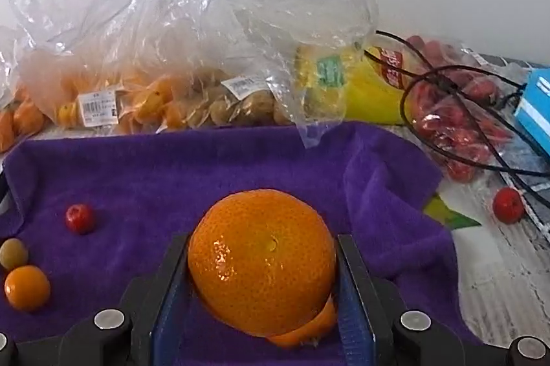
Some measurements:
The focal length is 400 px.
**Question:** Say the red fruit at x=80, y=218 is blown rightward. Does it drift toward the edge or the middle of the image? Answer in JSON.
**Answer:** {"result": "the middle"}

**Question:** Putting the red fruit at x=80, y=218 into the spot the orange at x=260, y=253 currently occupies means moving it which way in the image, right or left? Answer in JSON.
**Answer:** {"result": "right"}

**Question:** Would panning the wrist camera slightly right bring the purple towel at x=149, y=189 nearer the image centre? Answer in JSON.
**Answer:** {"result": "no"}

